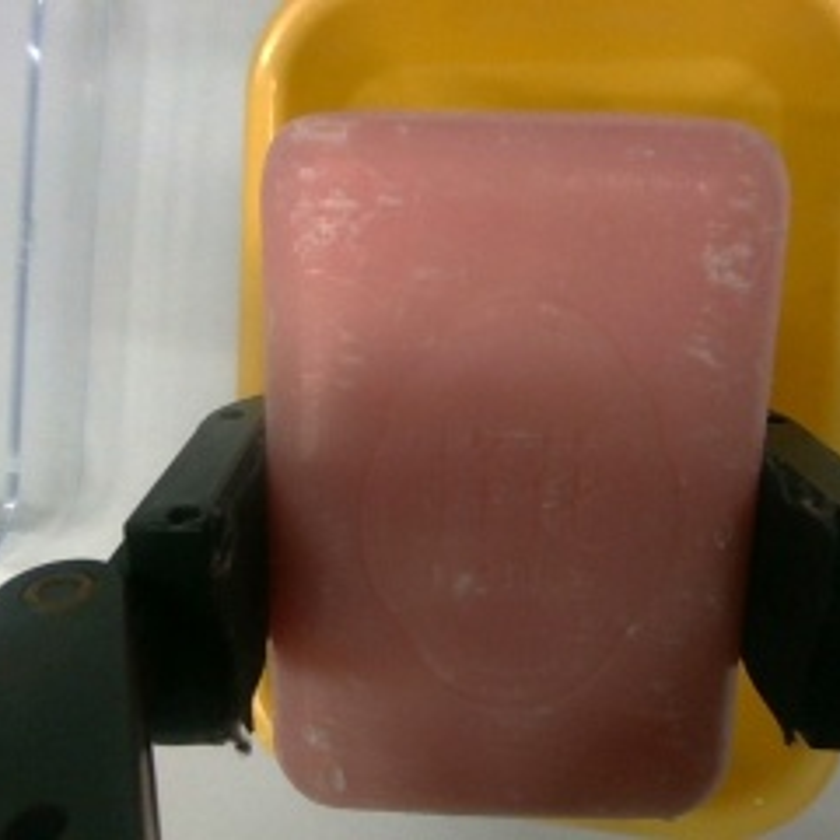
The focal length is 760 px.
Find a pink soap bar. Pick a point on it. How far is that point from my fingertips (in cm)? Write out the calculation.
Where the fingertips would meet: pixel (475, 463), depth ~ 11.2 cm
Pink soap bar: pixel (523, 456), depth ~ 6.6 cm
Forward = object depth - fingertip depth = 6.6 - 11.2 = -4.6 cm
Right of the fingertips ~ 0.1 cm
Down from the fingertips ~ -0.3 cm
Distance = sqrt(forward**2 + right**2 + down**2) = sqrt((-4.6)**2 + 0.1**2 + (-0.3)**2) = 4.6 cm
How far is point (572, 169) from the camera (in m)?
0.062
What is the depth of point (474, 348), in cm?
6.4
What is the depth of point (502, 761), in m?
0.074
